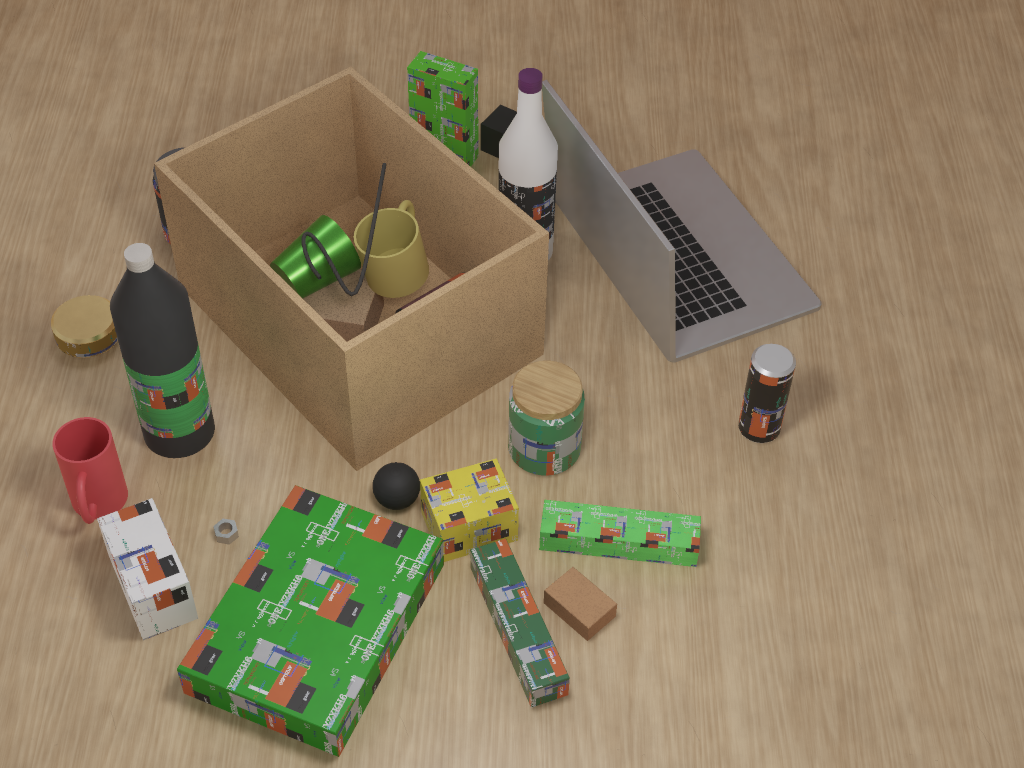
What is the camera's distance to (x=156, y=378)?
1.824 metres

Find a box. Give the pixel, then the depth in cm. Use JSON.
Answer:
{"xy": [620, 533], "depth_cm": 183.0}

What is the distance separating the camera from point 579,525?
1.837 metres

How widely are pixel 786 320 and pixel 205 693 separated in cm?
89.6

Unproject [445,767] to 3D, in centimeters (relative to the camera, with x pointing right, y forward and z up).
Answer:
(-7.0, 167.9, -40.6)

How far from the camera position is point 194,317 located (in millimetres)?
2090

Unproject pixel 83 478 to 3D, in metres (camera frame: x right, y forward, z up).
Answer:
(-0.486, 1.800, -0.107)

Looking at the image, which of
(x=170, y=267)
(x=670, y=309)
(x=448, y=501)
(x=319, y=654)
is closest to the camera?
(x=319, y=654)

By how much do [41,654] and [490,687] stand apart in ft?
1.641

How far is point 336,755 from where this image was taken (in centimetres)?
168.4

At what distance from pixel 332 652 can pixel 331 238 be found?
1.818ft

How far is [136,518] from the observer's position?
1.786 metres

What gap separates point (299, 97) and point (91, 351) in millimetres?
421

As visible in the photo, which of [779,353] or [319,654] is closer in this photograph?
[319,654]

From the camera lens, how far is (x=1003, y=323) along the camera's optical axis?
6.905 ft

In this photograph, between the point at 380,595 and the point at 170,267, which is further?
the point at 170,267

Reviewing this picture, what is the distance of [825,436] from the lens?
1976mm

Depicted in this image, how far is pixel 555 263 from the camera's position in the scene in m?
2.164
